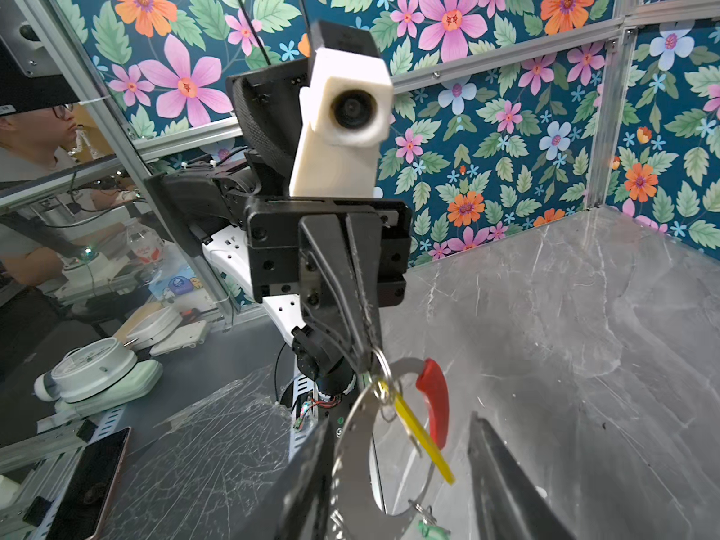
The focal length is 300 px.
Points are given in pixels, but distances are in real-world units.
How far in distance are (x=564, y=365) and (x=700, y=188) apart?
0.470 meters

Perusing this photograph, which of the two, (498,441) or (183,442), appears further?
(183,442)

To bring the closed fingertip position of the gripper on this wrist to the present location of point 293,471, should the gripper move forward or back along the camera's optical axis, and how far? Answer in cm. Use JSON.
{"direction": "back", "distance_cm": 1.8}

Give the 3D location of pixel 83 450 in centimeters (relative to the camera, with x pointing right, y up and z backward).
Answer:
(-46.3, -28.5, -59.7)

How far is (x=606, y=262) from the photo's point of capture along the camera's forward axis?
0.581m

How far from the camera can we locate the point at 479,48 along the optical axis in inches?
23.20

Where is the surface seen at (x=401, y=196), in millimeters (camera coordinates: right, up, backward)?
(108, 170, -737)

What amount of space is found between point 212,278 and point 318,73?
0.703 m

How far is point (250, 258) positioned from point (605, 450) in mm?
466

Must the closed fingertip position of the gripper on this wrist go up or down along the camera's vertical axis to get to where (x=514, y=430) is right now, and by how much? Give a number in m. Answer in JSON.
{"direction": "down", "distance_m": 0.162}

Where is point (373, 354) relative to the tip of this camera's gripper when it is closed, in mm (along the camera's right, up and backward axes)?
(-5, 14, -34)

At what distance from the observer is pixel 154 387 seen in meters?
0.678

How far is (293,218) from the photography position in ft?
0.555

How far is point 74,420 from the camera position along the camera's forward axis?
0.650 metres

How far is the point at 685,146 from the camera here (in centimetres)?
52.7

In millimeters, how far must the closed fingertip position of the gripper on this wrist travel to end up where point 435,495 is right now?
371

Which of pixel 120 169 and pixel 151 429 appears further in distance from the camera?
pixel 120 169

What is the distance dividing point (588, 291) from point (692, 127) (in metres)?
0.370

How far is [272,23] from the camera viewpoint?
54.4 cm

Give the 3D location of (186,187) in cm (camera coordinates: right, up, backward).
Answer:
(-17.9, 8.2, -34.4)

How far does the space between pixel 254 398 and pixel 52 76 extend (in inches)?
26.38

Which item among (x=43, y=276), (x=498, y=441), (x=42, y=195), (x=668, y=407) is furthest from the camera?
(x=43, y=276)

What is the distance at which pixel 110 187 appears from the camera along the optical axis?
2.374 ft

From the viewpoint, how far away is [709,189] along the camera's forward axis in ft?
1.650

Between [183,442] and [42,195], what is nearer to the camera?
[183,442]

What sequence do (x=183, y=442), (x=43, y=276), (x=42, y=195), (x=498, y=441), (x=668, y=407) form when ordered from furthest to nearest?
(x=43, y=276), (x=42, y=195), (x=183, y=442), (x=668, y=407), (x=498, y=441)

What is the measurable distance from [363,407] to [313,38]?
14.8 centimetres
